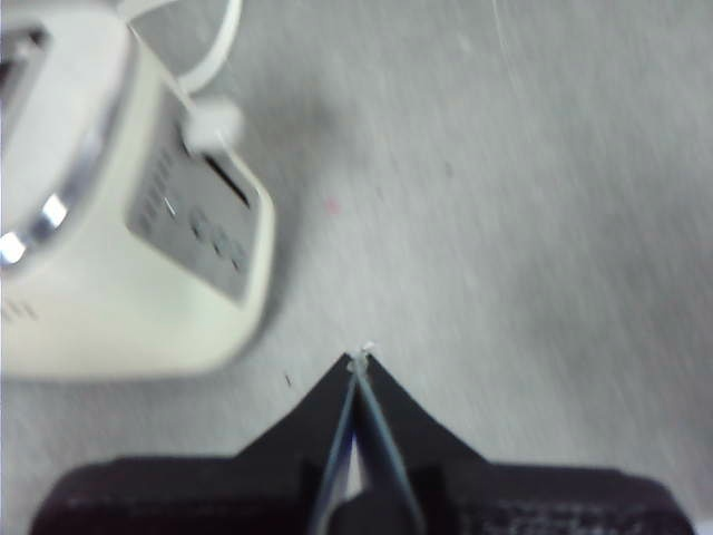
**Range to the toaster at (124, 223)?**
About 0.219 m

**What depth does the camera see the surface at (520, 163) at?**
About 0.347 m

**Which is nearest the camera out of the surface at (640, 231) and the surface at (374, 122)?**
The surface at (640, 231)

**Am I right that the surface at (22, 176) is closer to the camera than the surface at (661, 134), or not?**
Yes

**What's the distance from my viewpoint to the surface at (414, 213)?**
About 0.354 m

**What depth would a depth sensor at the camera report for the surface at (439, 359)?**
About 0.309 m

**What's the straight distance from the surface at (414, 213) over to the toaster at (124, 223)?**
About 0.195 m

